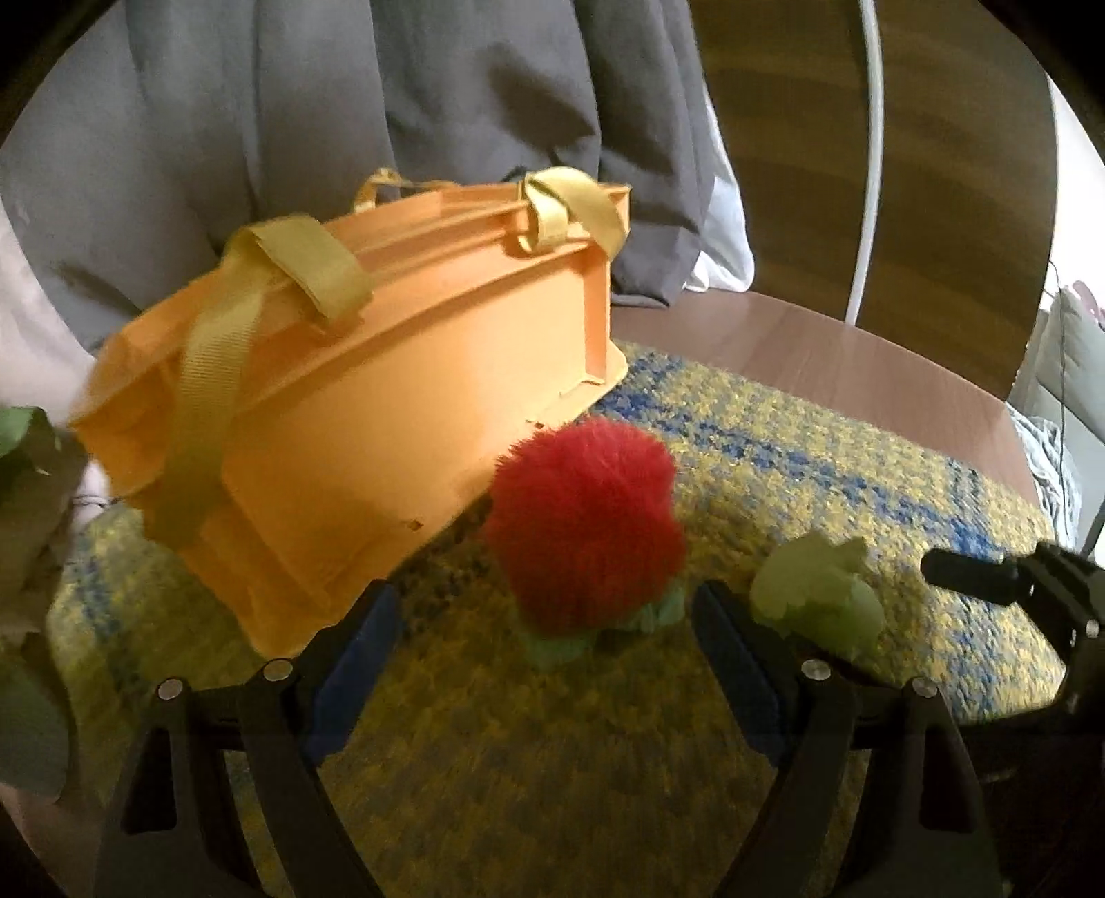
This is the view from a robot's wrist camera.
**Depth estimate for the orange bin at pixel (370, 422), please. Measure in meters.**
Approximately 0.157 m.

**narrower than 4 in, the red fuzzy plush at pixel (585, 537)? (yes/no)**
Yes.

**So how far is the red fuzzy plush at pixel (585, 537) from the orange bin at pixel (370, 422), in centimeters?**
Approximately 9.4 cm.

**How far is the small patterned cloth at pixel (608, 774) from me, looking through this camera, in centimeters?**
Approximately 12.1 cm.

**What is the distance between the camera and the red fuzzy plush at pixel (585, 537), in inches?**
Approximately 5.0 in.

